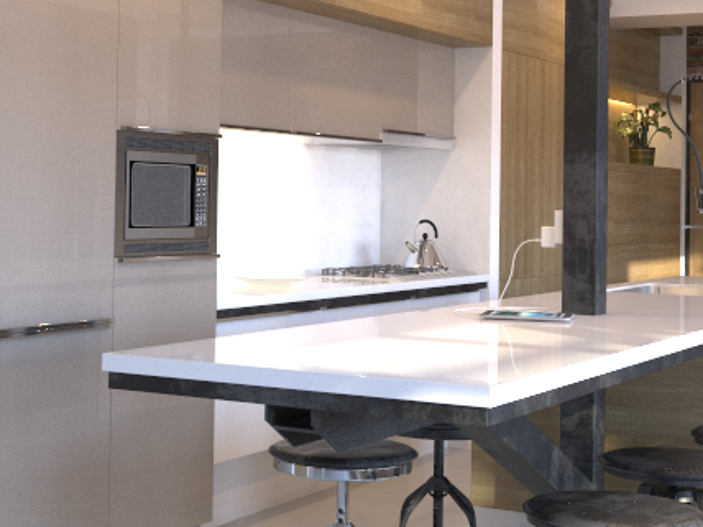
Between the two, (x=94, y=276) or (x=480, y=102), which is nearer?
(x=94, y=276)

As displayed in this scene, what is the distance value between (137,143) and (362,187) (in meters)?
2.83

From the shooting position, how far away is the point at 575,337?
11.5 ft

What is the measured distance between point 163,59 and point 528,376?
7.75ft

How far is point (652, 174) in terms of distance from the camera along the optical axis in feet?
32.0

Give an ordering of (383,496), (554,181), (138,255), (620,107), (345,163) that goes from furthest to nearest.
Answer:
(620,107)
(554,181)
(345,163)
(383,496)
(138,255)

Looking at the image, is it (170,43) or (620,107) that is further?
(620,107)

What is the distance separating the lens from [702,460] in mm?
3498

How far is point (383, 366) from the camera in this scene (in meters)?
2.78

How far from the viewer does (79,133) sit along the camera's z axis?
4.30 metres

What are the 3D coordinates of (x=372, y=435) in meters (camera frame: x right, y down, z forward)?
(0.04, 0.34, 2.93)

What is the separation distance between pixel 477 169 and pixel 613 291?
71.4 inches

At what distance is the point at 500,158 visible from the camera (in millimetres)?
7339

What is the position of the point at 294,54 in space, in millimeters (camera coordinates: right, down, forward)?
(-229, -844, 5853)

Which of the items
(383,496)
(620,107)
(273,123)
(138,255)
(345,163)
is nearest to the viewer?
(138,255)

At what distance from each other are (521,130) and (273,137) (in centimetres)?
197

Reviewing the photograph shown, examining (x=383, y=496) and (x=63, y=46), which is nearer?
(x=63, y=46)

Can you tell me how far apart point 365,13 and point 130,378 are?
3.40 m

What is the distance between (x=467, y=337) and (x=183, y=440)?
5.65ft

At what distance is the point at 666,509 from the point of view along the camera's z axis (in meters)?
2.93

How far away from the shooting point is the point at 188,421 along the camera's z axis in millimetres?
4894

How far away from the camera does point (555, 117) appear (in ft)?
26.4

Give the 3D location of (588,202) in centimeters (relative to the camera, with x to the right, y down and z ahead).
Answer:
(67, -17, 418)
